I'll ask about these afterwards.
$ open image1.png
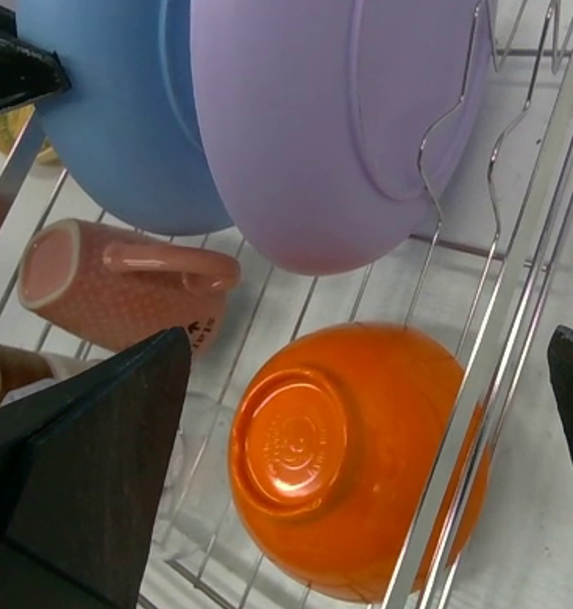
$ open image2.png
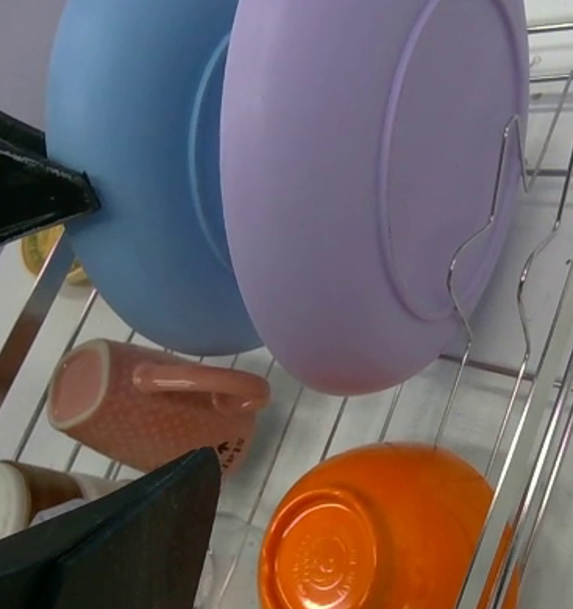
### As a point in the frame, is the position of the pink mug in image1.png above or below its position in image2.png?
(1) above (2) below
1

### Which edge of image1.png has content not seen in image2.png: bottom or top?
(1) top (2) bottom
2

